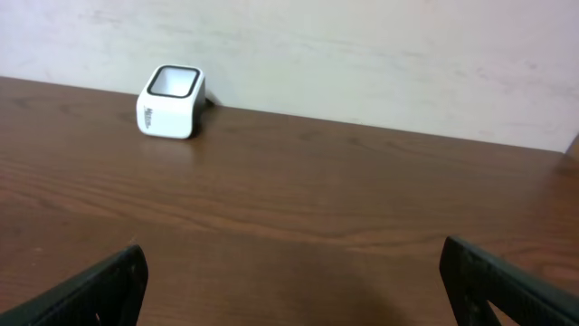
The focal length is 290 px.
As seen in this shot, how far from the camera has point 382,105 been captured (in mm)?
565

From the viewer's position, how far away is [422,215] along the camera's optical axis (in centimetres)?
38.5

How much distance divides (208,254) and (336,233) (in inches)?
5.66

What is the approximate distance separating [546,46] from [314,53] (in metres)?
0.394

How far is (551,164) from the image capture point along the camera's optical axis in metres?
0.564

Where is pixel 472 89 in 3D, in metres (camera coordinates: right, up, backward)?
(0.343, 0.134, -0.538)

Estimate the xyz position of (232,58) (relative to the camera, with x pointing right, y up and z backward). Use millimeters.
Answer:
(-101, 189, -537)

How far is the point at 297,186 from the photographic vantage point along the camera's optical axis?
1.324ft

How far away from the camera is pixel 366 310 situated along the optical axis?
0.261m

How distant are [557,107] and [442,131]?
205 millimetres

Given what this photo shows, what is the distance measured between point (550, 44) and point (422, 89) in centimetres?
21.1

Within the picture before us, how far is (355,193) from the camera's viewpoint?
40.5cm

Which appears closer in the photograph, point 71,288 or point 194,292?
point 71,288

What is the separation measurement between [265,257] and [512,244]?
0.305 metres

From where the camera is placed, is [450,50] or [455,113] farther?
[455,113]

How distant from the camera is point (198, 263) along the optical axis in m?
0.281

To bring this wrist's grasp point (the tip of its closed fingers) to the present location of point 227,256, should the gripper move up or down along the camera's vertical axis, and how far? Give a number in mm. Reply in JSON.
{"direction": "down", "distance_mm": 60}

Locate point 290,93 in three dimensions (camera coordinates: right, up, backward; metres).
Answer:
(0.008, 0.130, -0.564)

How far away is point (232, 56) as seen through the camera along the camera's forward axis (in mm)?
535

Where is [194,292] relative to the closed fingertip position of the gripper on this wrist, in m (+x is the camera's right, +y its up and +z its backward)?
(-0.081, -0.079, -0.161)

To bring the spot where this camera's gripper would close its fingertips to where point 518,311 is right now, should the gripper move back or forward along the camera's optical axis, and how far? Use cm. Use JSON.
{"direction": "back", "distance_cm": 3.0}

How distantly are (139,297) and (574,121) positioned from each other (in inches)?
30.27

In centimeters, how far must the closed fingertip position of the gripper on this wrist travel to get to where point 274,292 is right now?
19.0

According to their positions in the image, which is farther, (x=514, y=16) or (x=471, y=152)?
(x=471, y=152)

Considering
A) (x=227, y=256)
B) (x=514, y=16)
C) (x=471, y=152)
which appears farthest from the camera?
(x=471, y=152)

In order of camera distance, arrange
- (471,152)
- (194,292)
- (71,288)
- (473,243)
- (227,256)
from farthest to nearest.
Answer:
(471,152)
(473,243)
(227,256)
(194,292)
(71,288)

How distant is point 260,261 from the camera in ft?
0.958
